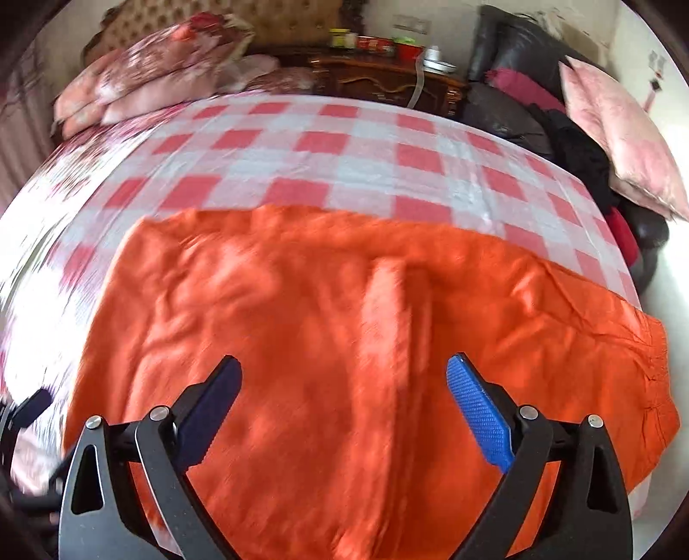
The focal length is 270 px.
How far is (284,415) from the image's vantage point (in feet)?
0.390

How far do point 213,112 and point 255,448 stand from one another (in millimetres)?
456

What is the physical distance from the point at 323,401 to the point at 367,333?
0.142 ft

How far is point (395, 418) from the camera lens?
0.390 feet

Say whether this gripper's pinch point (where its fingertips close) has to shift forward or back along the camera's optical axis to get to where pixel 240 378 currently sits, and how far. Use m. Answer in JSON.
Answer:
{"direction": "back", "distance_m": 0.027}

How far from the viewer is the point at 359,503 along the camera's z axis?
9.7 cm

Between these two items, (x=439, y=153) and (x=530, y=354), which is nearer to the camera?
(x=530, y=354)

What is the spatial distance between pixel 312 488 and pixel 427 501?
0.059m

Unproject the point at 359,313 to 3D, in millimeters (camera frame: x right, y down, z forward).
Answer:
(8, 16, 148)

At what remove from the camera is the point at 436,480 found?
0.340ft

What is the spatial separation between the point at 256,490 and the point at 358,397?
7.3cm

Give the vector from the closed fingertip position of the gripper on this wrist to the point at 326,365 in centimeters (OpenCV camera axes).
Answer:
(-1.1, 0.5, 0.5)

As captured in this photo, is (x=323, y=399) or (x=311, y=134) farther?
(x=311, y=134)

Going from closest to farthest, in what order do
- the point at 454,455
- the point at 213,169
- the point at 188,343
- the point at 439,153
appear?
the point at 454,455 → the point at 188,343 → the point at 213,169 → the point at 439,153

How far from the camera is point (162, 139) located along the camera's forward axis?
28.4 centimetres

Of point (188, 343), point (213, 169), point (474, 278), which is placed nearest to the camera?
point (188, 343)

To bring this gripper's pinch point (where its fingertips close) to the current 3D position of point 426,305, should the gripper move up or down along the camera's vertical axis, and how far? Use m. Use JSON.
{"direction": "up", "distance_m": 0.025}

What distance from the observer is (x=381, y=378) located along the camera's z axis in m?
0.130

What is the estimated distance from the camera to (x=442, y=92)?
0.711 metres

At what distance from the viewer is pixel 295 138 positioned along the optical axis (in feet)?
0.882

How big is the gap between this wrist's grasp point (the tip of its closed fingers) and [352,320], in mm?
24

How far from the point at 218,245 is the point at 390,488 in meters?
0.175

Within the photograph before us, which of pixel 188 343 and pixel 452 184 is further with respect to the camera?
pixel 452 184

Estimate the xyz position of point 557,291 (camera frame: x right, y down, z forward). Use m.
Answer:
(0.161, 0.005, 0.155)

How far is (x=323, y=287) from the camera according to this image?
0.153 m

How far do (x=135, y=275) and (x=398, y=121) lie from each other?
1.173 feet

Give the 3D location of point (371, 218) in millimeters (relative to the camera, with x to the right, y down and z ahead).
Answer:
(17, -44, 171)
